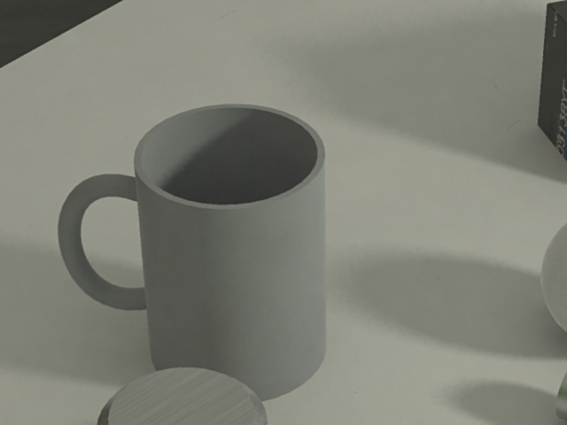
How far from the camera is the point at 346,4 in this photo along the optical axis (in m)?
1.017

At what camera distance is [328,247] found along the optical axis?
2.686 ft

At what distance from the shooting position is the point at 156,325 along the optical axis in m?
0.727

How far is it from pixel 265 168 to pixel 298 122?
0.035 metres

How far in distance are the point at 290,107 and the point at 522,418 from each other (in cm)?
26.9

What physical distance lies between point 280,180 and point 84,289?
9.8 centimetres

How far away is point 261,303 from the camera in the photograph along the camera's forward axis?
0.699 m

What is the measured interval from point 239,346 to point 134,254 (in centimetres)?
12.5

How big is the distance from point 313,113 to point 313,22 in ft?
0.331

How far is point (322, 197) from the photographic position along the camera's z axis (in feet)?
2.296

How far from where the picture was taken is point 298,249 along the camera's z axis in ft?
2.277

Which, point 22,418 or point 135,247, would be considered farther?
point 135,247

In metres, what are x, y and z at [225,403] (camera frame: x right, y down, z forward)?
(-0.018, 0.059, 0.528)

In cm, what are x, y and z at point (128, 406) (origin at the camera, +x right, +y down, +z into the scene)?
(-4.8, 6.0, 52.8)

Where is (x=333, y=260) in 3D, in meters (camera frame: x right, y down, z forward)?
(0.024, 0.023, 0.810)

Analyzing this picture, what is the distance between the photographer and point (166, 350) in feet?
2.387

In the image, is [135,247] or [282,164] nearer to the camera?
[282,164]

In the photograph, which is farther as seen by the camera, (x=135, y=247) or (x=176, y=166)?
(x=135, y=247)

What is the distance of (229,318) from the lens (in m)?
0.701

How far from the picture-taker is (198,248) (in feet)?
2.239

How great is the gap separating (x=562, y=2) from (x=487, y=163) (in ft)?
0.295
